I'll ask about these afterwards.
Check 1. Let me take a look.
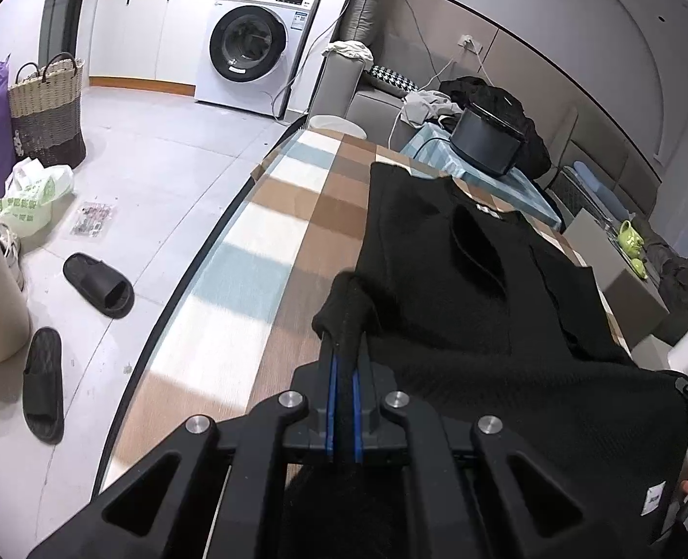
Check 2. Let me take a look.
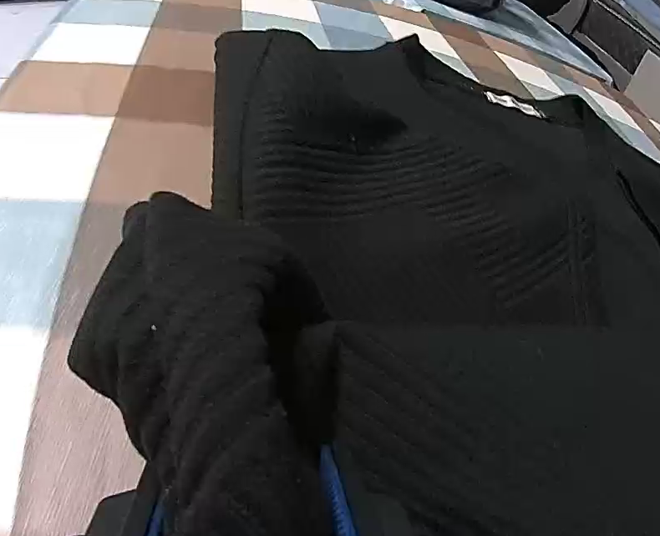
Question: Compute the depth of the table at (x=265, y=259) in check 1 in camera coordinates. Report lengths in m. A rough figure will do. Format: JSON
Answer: {"answer_m": 0.3}

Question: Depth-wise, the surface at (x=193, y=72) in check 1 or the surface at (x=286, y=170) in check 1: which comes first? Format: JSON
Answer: {"answer": "surface at (x=286, y=170) in check 1"}

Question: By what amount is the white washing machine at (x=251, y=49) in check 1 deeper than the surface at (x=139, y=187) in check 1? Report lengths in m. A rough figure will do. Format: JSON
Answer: {"answer_m": 0.6}

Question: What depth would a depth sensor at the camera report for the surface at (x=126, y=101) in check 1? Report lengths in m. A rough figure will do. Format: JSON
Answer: {"answer_m": 1.6}

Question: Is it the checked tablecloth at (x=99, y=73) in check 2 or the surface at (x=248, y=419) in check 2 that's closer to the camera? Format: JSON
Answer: {"answer": "surface at (x=248, y=419) in check 2"}

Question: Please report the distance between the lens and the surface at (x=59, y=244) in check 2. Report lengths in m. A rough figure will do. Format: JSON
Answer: {"answer_m": 0.2}

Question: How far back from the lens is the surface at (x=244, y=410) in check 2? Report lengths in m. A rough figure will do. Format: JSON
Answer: {"answer_m": 0.1}

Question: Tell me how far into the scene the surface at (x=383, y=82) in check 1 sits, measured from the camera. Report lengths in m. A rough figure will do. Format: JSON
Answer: {"answer_m": 1.6}

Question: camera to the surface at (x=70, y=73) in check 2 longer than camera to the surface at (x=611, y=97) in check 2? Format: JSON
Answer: {"answer": false}

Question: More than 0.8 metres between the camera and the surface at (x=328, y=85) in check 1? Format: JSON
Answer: {"answer": true}

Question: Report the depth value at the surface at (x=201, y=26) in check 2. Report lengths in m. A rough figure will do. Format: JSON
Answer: {"answer_m": 0.4}

